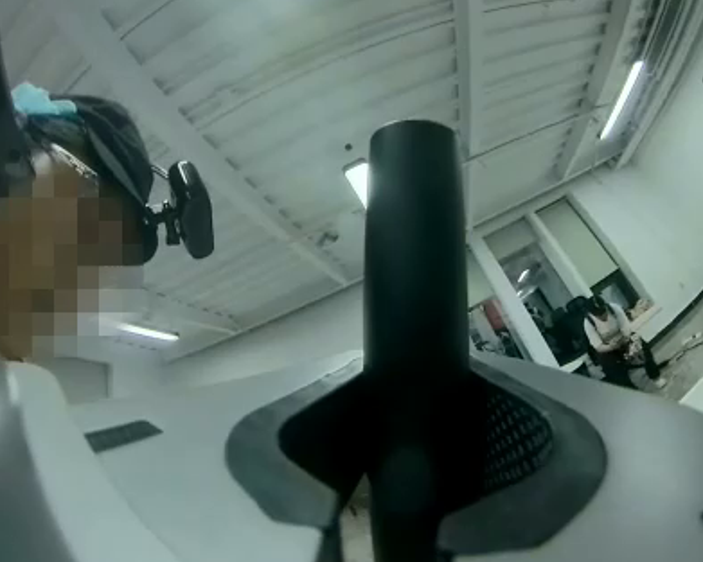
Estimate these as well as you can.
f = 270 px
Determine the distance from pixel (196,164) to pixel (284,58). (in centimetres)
It's about 78.7 cm.
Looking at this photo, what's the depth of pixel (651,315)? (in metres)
Roughly 2.110 m.
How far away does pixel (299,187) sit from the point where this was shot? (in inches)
83.5 in or so.
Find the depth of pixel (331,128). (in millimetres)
It's roughly 1687 mm from the lens.
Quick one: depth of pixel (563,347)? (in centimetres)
Close to 282.6 cm.
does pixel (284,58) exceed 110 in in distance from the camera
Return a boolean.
false
